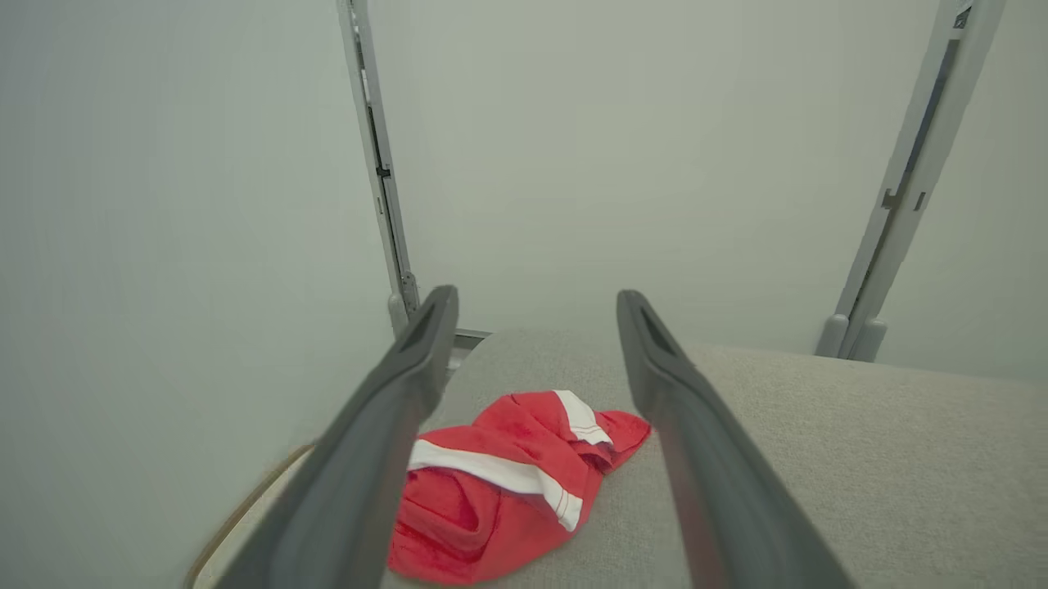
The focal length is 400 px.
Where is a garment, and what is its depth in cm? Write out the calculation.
Pixel: (508, 473)
Edges: (480, 414), (546, 552)
Apparent size = √((546 - 480)² + (552 - 414)²) = 153 px
True size ≈ 12.2 cm
Distance from the camera = focal length · true size / apparent size = 400 · 12.2 / 153 = 31.9 cm
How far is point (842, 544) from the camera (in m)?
0.292
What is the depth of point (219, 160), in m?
0.481
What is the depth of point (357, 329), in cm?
79.8
